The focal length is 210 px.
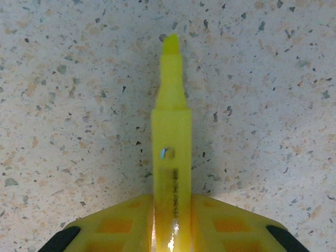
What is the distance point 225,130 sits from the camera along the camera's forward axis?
93 millimetres

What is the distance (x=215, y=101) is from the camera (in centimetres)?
8.9

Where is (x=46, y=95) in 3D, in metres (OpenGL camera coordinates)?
(-0.050, 0.013, -0.083)

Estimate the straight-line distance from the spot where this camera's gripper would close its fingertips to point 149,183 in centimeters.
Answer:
1.4

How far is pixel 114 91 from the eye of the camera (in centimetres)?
8.5

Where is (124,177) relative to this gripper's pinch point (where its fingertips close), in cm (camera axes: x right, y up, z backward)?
(-2.1, 1.2, 0.0)

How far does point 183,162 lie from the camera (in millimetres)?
80

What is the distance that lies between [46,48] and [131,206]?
2.75 inches

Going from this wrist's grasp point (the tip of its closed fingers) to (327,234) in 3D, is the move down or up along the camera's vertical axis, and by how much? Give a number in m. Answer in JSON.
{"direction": "down", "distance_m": 0.023}

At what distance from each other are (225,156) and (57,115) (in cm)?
7.6

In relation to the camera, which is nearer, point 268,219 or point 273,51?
point 268,219

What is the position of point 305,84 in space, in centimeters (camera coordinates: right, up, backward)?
(6.1, 2.0, -9.1)

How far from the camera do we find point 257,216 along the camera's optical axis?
68 millimetres

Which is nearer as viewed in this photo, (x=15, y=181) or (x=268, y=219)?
(x=268, y=219)

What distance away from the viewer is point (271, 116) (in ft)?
0.306

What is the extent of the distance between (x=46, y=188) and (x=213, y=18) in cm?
10.3

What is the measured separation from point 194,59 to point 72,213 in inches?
3.48

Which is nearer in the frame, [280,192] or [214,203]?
[214,203]

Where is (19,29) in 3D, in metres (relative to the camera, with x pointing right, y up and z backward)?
(-0.057, 0.037, -0.077)

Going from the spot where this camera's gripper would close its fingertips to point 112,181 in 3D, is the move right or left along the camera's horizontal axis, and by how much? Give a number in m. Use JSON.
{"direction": "left", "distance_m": 0.027}

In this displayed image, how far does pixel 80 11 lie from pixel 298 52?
91 mm

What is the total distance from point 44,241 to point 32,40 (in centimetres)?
9.0

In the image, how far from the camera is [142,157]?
9.2 cm

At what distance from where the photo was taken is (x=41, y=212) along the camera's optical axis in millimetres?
94

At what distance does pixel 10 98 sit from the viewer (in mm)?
82
